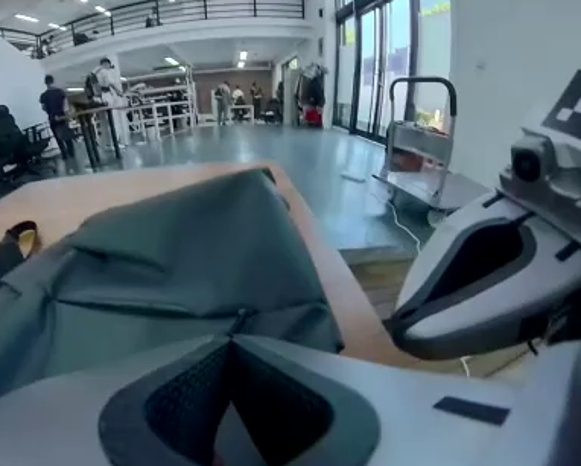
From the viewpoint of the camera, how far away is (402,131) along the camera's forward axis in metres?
1.530

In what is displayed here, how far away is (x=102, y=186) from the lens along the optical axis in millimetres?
515

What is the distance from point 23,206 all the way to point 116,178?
0.308 meters

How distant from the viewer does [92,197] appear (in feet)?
1.494

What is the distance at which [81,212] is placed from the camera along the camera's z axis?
385 millimetres

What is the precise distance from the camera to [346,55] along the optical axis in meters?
4.185

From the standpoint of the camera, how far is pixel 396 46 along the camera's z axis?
9.443ft

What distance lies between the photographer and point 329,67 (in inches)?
178.25

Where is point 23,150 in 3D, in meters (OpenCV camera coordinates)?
(-3.402, -1.096, 1.586)

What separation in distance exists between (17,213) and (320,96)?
554.6 centimetres

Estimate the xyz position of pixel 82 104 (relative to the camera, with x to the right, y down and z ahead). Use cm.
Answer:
(-254.2, -167.6, 187.6)

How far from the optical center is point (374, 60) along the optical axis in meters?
3.411

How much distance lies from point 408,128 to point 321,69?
4177 millimetres

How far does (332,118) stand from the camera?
5.113 meters

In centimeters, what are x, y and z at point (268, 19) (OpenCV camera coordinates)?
(-20.5, -506.1, 423.9)

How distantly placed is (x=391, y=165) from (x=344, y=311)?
1775 mm
